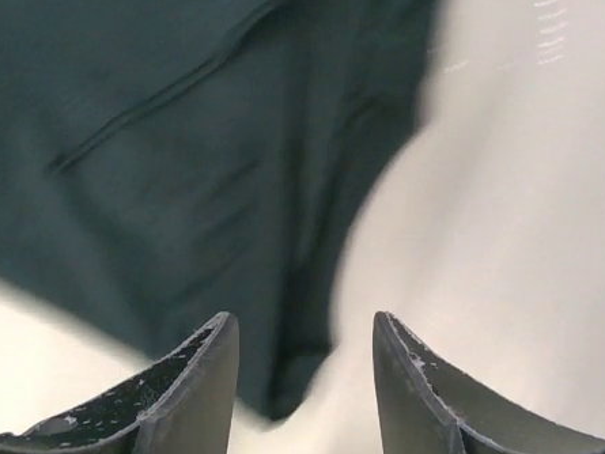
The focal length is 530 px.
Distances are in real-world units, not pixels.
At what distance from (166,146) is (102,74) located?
0.171 ft

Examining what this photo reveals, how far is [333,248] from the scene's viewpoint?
0.272m

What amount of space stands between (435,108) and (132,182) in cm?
16.2

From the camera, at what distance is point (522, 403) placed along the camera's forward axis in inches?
10.37

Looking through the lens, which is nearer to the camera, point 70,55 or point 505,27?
point 505,27

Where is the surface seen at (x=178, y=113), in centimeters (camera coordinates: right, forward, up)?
(-6.4, 28.1, 5.9)

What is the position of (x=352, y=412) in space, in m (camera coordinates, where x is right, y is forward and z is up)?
(0.027, 0.281, -0.100)

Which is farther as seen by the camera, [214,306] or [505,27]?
[214,306]

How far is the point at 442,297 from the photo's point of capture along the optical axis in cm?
26.7

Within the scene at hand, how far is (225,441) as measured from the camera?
122 mm

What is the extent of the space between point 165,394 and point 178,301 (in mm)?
209

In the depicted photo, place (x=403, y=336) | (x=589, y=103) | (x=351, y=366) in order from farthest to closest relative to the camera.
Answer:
(x=351, y=366), (x=589, y=103), (x=403, y=336)

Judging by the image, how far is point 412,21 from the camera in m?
0.254

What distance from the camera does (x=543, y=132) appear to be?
0.828ft

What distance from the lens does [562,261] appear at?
255 millimetres

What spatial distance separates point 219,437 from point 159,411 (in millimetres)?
40

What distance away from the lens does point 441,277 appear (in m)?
0.267

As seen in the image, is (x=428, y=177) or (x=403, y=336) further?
(x=428, y=177)

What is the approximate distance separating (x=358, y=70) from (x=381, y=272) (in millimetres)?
101

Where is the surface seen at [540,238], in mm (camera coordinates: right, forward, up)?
(116, 256, -6)

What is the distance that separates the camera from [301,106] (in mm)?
269

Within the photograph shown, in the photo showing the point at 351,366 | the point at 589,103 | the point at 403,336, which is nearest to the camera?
the point at 403,336

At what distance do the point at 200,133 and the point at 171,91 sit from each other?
27mm
